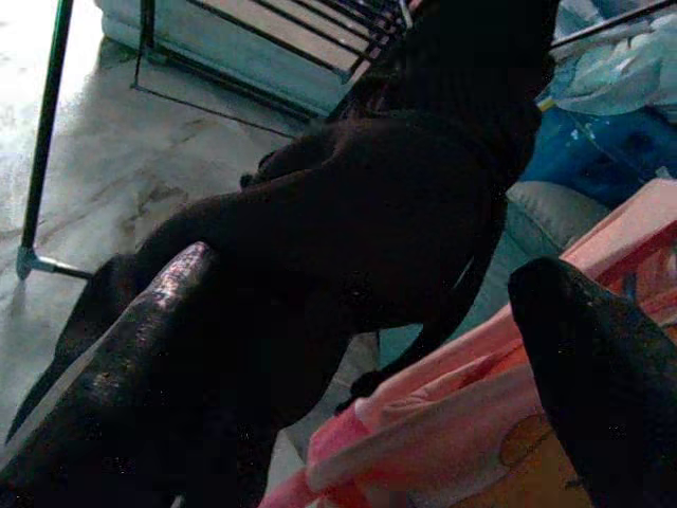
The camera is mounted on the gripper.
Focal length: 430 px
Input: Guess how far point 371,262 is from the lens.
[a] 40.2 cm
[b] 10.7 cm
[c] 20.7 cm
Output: b
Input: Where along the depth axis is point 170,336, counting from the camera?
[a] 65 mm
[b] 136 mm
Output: a
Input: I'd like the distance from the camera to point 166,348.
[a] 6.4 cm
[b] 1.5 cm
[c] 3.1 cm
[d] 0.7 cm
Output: a
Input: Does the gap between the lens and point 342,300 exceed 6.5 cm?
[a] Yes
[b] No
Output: a
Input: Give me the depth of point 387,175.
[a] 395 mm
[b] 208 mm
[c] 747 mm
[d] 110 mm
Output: d
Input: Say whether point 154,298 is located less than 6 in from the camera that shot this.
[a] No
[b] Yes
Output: b
